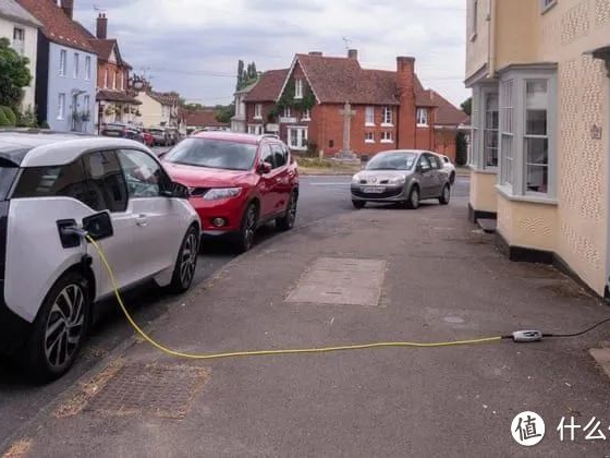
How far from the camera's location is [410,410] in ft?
16.6

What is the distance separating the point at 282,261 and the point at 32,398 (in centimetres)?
582

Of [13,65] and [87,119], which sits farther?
[87,119]

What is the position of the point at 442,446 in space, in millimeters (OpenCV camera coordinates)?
(816, 1287, 4525)

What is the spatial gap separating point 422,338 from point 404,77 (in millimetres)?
58725

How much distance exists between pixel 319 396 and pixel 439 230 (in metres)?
10.1

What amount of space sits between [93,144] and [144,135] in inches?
2012

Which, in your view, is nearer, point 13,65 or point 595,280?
point 595,280

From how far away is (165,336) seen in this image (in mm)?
6806

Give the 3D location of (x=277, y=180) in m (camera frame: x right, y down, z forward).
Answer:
(-0.49, -0.86, 13.66)

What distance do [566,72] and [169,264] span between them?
579 cm

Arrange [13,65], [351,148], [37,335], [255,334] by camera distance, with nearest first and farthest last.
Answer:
1. [37,335]
2. [255,334]
3. [13,65]
4. [351,148]

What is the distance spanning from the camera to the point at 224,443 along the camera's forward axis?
14.9 feet

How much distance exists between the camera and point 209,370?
5.87 metres

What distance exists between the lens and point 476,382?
222 inches

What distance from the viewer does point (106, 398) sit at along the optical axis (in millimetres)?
5237

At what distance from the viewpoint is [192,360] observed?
6114mm

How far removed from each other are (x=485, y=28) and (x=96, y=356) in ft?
34.7

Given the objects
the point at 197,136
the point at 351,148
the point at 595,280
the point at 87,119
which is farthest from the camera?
the point at 351,148

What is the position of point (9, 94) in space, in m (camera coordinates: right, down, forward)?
(-15.30, -6.96, 39.82)

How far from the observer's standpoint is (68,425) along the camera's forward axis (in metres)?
4.76

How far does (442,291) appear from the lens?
8.90 meters

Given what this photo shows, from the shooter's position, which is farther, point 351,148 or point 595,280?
point 351,148
